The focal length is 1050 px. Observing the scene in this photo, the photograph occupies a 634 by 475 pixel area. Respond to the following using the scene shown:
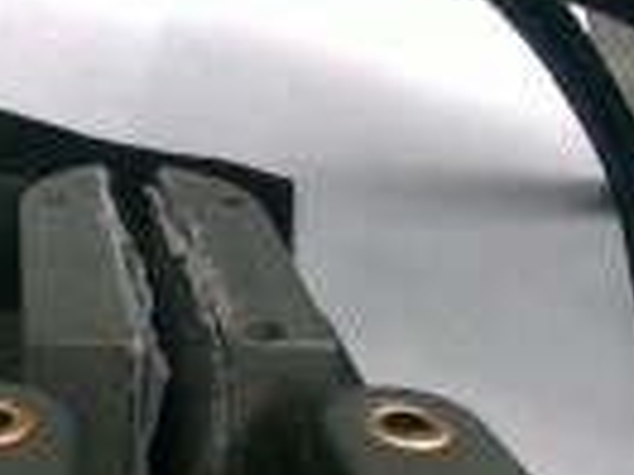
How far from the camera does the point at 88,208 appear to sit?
11.8 cm

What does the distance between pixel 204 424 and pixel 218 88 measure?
182mm

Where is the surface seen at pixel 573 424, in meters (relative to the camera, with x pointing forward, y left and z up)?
(0.230, -0.049, -0.037)

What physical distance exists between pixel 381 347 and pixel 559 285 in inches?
1.99

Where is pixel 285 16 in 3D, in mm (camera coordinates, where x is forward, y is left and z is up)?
(286, 9, 59)

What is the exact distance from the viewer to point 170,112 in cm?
24.9

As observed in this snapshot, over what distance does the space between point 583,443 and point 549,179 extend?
0.074m

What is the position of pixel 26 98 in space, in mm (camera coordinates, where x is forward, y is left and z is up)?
(236, 67, 33)

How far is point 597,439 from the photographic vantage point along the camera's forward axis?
0.230 meters

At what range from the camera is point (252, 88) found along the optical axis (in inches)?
10.36

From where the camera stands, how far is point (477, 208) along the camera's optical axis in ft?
0.858

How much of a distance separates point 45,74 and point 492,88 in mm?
119

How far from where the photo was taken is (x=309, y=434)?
0.258 feet

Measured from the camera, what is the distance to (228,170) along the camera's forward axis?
0.777 feet

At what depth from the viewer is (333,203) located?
24.6 cm

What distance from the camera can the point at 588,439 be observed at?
0.751 feet

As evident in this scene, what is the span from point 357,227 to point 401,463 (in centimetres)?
17.1
